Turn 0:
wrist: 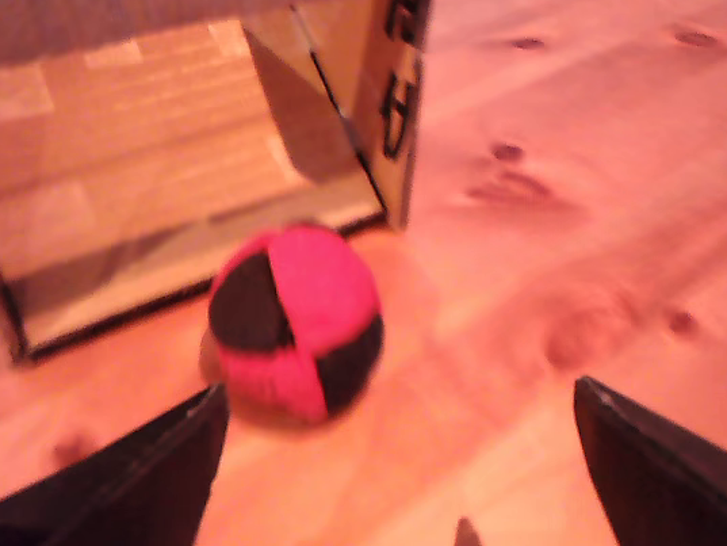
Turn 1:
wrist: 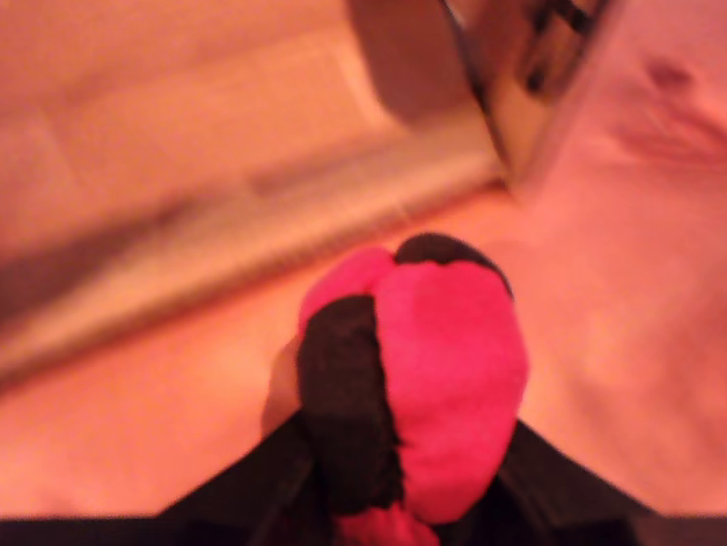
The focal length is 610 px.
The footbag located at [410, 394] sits 82 mm from the camera.
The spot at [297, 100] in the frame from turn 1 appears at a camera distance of 156 mm.
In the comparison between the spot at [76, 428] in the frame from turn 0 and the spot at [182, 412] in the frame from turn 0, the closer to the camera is the spot at [182, 412] in the frame from turn 0.
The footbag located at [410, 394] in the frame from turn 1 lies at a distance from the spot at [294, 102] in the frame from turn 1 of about 98 mm.
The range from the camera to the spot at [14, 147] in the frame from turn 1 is 139 mm.
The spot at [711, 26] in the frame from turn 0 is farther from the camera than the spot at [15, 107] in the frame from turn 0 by 168 mm.
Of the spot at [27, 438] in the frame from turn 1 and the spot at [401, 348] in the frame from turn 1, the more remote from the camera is the spot at [27, 438] in the frame from turn 1.
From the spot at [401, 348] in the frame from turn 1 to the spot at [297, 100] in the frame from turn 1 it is 94 mm.
